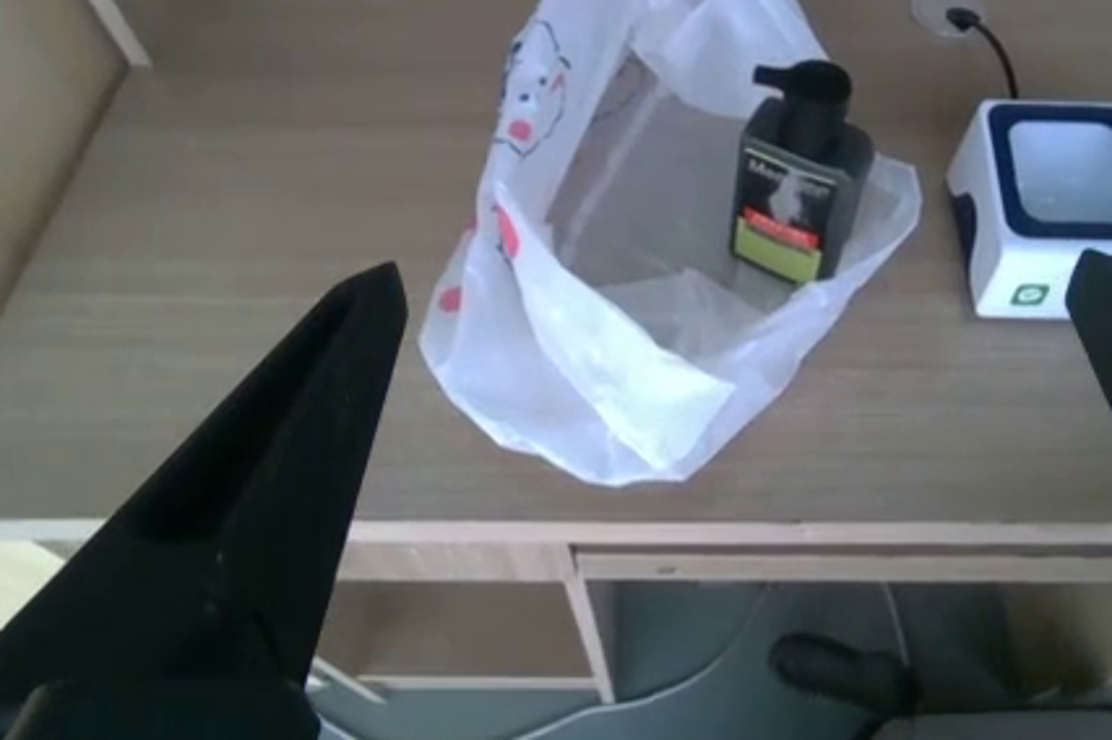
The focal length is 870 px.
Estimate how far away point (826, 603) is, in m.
1.111
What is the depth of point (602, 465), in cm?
40.1
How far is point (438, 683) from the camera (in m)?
0.982
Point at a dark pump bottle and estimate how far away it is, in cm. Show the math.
Position in the image: (806, 152)
Edges: (740, 159), (863, 181)
Size in pixels = sqrt((863 - 740)^2 + (181 - 159)^2) = 125 px
Physical size: about 6.2 cm
Distance = focal length * physical size / size in pixels = 870 * 6.2 / 125 = 43.2 cm
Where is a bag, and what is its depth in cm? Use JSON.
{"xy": [615, 345], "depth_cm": 36.9}
